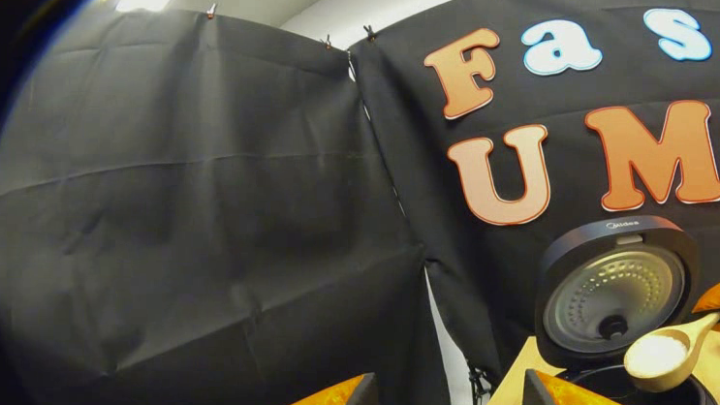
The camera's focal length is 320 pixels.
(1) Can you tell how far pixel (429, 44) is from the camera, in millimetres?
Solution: ~1034 millimetres
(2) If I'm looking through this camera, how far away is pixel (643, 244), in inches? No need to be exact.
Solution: ~9 inches
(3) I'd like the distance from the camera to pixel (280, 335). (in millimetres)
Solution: ~628 millimetres
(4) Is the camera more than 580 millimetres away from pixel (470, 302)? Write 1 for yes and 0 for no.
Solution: 1
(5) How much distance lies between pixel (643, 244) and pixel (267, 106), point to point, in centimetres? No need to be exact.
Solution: ~92 centimetres
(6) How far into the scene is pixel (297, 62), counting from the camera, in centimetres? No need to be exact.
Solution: ~99 centimetres
